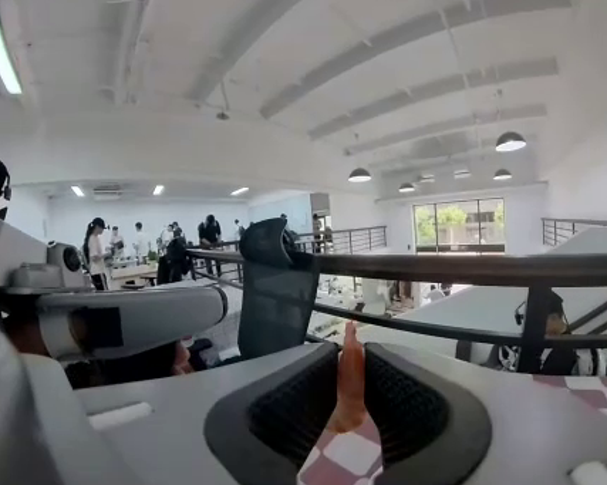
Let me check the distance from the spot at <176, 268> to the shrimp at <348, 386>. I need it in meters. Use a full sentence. The distance separating the spot at <176, 268> and the shrimp at <348, 386> is roughly 2.42 m.
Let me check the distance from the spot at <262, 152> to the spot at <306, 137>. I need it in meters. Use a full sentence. The distance separating the spot at <262, 152> and the spot at <306, 137> is roughly 1.20 m.
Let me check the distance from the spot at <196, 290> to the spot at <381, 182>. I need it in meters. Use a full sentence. The distance separating the spot at <196, 290> and the spot at <381, 182> is roughly 6.23 m.
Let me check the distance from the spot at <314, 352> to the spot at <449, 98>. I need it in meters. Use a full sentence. The distance separating the spot at <314, 352> and the spot at <449, 98> is roughly 4.69 m.
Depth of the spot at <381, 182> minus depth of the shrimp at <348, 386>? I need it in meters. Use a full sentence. The distance from the camera to the spot at <381, 182> exceeds that to the shrimp at <348, 386> by 5.57 m.
